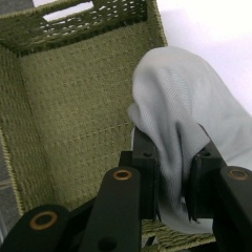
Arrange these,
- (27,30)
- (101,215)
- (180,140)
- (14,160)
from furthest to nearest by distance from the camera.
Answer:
(27,30) → (14,160) → (180,140) → (101,215)

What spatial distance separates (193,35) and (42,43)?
275 millimetres

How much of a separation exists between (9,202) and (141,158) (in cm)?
123.9

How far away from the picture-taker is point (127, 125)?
0.422 metres

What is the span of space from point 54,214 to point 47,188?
378mm

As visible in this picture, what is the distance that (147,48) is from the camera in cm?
41.6

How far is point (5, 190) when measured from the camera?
1.128 metres

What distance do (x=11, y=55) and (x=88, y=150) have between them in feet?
0.708

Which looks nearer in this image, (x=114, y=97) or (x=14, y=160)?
(x=14, y=160)

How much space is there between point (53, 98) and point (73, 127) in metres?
0.067

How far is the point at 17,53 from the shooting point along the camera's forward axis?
1.414ft

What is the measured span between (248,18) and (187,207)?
44.1cm

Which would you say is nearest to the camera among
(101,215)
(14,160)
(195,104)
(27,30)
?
(101,215)

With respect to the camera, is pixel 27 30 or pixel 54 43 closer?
pixel 27 30

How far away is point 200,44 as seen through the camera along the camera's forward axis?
0.413 m

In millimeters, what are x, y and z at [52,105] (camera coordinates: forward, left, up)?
(432, 135, 38)

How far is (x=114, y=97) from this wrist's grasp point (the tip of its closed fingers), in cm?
31.8

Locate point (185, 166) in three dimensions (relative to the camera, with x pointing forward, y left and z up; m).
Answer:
(0.089, -0.024, -0.016)

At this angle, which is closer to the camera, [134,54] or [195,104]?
[195,104]

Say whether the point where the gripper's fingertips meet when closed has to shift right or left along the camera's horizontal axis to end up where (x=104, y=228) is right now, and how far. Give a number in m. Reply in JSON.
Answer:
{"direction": "left", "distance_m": 0.024}

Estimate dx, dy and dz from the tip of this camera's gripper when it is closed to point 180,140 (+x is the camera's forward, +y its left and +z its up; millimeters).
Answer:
(-21, -3, 2)

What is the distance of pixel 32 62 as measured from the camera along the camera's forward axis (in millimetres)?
434

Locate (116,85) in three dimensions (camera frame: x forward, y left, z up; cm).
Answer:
(42.1, 1.7, 7.4)

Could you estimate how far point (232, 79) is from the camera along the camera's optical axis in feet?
1.345

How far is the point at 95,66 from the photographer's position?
1.392ft

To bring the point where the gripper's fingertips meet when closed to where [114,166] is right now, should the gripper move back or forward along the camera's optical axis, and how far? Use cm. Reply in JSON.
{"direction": "forward", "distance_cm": 31.2}

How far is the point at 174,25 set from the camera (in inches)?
16.39
